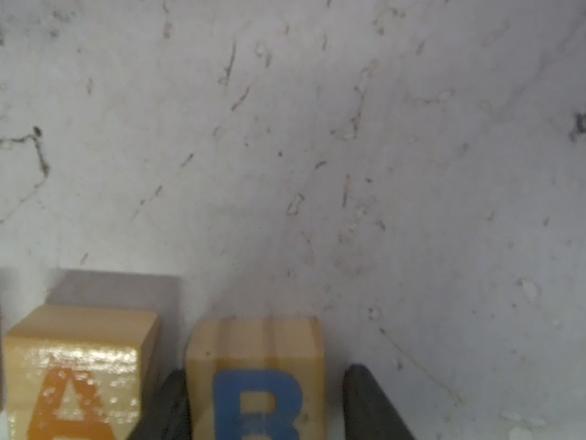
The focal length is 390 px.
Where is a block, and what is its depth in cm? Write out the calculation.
Pixel: (255, 362)
Opposite edges: (190, 404), (324, 400)
Apparent size = √((324 - 190)² + (404 - 400)²) = 134 px
Real size ≈ 2.9 cm
Distance from the camera = focal length × real size / apparent size = 390 × 2.9 / 134 = 8.4 cm
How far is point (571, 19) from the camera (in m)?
0.084
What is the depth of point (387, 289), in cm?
9.4
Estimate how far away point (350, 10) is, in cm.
8.5
